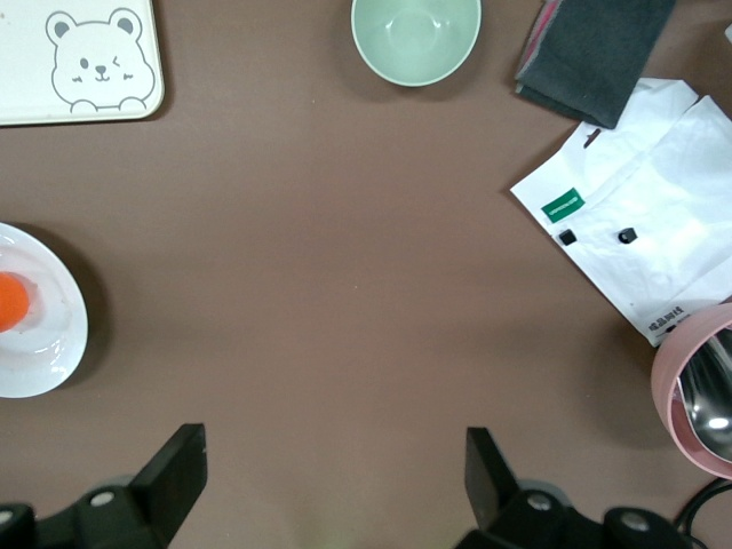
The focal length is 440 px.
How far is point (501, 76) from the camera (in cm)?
46.7
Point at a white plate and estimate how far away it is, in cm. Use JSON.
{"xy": [41, 351], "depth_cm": 56.0}
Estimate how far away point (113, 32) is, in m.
0.47
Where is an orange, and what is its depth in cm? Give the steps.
Position in the image: (14, 296)
Edge pixels: (14, 278), (14, 325)
Apparent size = 325 − 278 = 47 px
True size ≈ 5.6 cm
Distance = focal length × true size ÷ apparent size = 440 × 5.6 ÷ 47 = 52.4 cm
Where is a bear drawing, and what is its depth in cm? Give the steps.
Position in the image: (103, 71)
Edge pixels: (55, 63), (144, 57)
Apparent size = √((144 − 55)² + (63 − 57)²) = 89 px
True size ≈ 10.0 cm
Distance = focal length × true size ÷ apparent size = 440 × 10.0 ÷ 89 = 49.4 cm
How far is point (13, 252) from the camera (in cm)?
52.6
